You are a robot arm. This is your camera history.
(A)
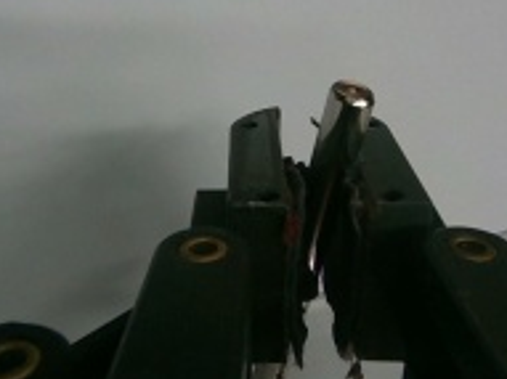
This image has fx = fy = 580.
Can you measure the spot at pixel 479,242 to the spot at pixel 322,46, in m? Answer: 0.108 metres.
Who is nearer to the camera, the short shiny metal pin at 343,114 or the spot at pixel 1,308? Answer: The short shiny metal pin at 343,114.
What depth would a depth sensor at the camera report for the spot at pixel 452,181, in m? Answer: 0.172 metres.
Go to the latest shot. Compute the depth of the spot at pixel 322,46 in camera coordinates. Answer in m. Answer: 0.170 metres.
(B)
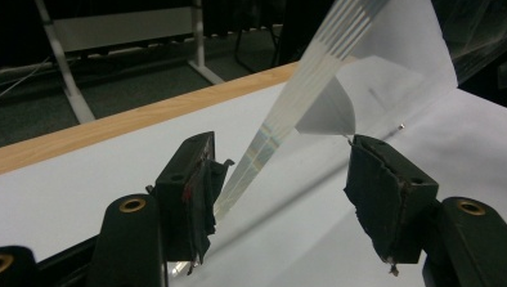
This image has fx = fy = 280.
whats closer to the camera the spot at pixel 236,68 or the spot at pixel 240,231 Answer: The spot at pixel 240,231.
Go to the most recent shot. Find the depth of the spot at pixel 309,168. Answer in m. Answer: 0.304 metres.
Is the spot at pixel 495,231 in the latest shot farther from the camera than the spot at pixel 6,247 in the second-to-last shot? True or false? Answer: False.
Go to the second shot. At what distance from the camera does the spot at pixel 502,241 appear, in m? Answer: 0.057 metres.
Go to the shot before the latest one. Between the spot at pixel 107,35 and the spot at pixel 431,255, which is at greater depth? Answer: The spot at pixel 107,35.
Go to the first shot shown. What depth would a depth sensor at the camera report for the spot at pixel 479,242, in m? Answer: 0.074 metres.
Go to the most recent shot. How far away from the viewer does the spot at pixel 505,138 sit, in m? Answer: 0.379 metres.
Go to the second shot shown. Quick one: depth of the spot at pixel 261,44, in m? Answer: 2.455 metres.
